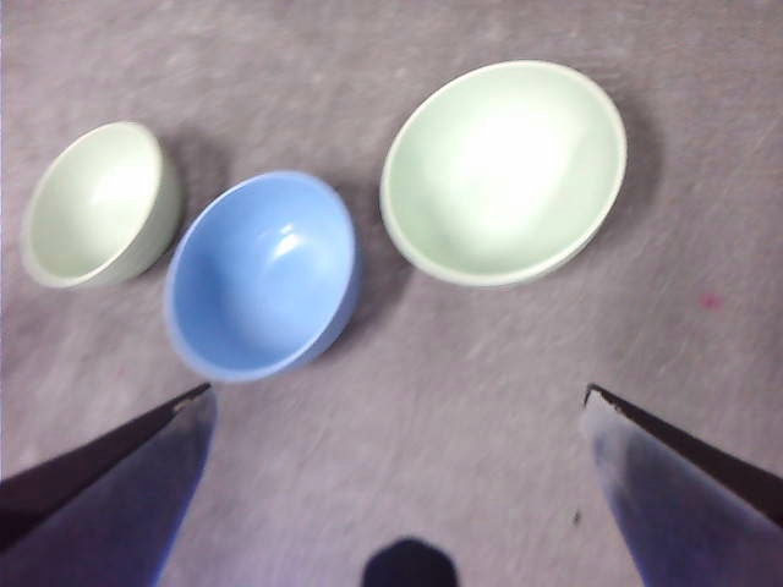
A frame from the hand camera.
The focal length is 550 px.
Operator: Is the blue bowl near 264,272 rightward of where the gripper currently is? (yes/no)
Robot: No.
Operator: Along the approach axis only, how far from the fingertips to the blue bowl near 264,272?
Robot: 26.7 cm.
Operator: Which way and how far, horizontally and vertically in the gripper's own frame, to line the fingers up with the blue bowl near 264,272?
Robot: 9.9 cm to the left, 6.1 cm down.
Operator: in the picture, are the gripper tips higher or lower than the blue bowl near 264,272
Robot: Lower.
